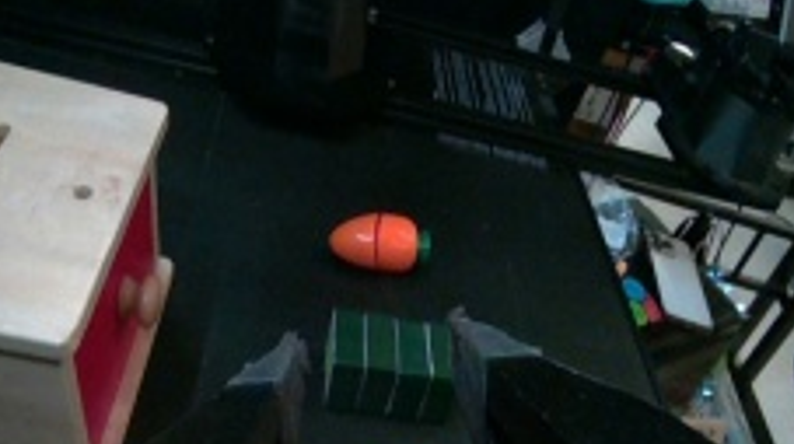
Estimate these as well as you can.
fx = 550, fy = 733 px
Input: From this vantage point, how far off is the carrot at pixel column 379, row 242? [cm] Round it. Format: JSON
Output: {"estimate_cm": 42}
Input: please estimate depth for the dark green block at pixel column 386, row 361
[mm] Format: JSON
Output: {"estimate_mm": 339}
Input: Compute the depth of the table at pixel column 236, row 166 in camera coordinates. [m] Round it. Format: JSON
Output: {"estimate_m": 0.47}
